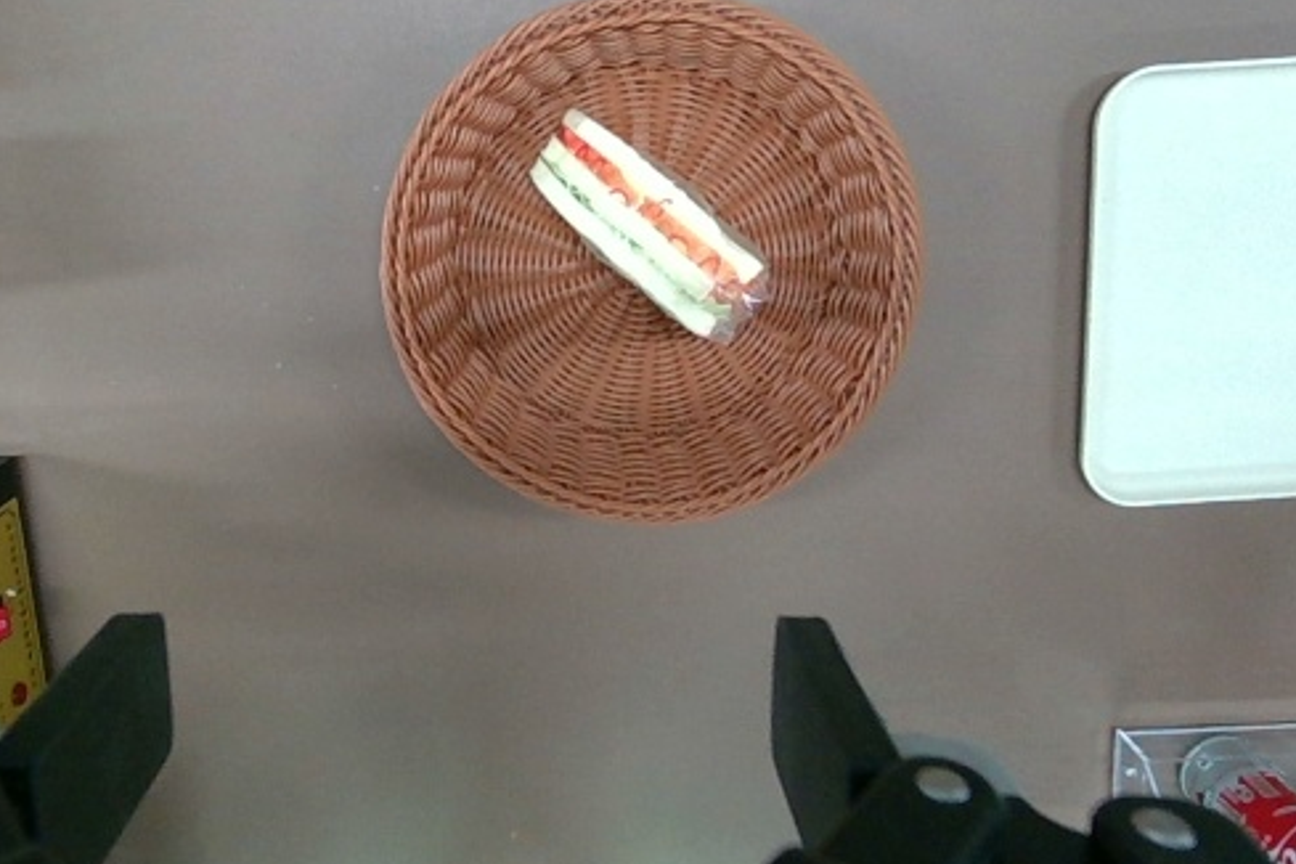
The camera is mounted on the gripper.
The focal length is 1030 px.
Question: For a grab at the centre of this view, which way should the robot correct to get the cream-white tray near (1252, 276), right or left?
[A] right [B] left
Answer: [A]

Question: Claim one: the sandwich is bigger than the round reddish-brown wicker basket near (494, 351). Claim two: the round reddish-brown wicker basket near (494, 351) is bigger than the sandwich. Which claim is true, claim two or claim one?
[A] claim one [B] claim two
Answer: [B]

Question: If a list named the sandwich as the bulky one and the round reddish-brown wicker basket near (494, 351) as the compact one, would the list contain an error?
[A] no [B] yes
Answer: [B]

